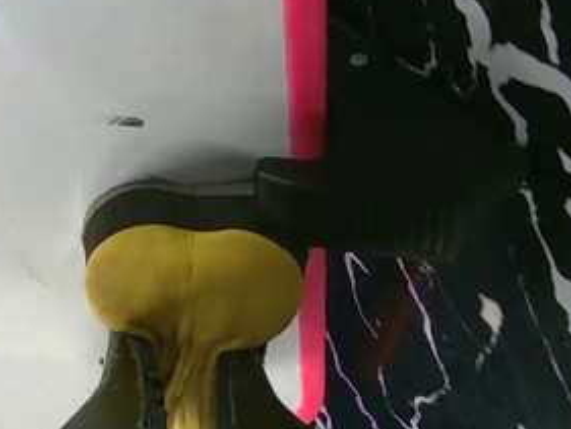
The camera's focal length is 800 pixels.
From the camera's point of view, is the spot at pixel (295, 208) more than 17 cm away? no
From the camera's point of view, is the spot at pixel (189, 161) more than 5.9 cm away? yes
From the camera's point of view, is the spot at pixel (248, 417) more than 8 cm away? yes
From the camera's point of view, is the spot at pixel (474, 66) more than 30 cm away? no
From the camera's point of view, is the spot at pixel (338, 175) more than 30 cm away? no
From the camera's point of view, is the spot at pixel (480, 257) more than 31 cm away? no
